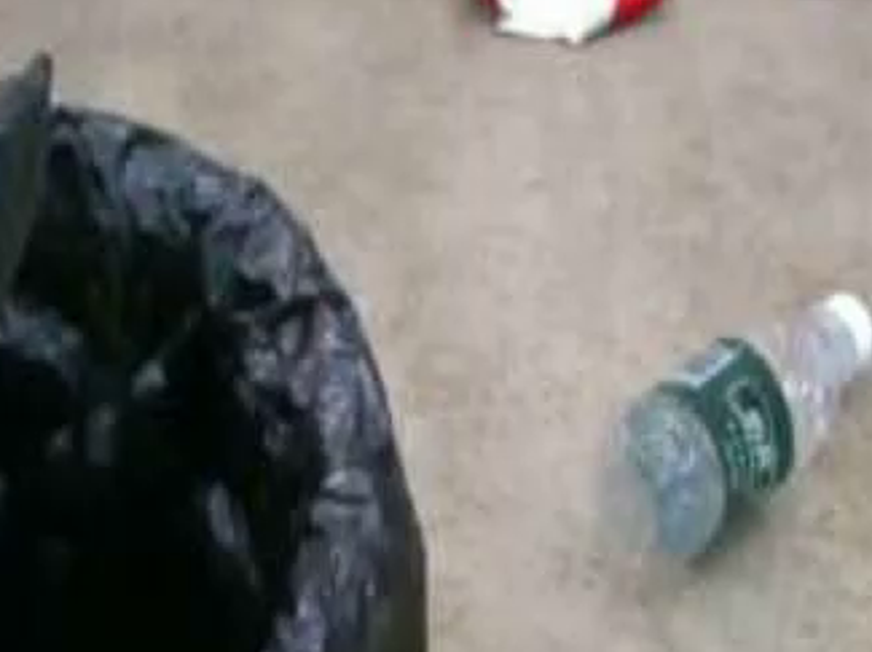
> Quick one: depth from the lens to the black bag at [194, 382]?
33 cm
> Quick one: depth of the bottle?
58 cm
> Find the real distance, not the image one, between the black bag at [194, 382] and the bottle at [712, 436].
31 cm
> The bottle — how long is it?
16 cm
